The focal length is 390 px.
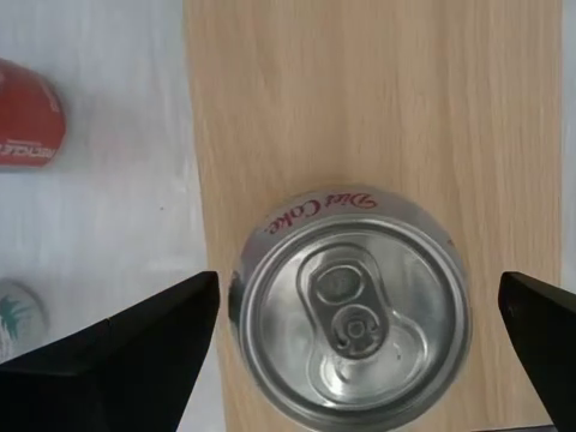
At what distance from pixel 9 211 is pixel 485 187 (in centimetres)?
29.5

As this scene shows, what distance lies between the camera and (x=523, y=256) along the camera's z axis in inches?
7.98

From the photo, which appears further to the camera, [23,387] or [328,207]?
[328,207]

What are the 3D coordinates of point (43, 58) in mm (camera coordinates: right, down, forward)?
(-152, -98, 255)

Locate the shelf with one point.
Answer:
(377, 108)

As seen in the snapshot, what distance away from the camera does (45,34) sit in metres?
0.253

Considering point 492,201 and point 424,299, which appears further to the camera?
point 492,201

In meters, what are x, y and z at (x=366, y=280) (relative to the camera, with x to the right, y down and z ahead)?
(0.019, 0.015, 0.090)

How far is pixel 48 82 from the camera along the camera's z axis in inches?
10.03

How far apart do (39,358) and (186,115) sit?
0.687 ft

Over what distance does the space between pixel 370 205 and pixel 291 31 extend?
0.140m

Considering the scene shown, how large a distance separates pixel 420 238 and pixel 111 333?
0.220 ft

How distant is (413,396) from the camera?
0.091 m

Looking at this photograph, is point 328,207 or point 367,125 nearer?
point 328,207

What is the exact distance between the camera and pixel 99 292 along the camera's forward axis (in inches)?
10.56

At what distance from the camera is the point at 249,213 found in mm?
210

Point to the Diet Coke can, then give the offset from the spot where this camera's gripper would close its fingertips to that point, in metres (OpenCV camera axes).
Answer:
(351, 305), offset (-0.004, 0.001, -0.018)

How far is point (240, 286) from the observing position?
99 mm

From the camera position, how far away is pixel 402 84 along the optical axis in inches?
7.81
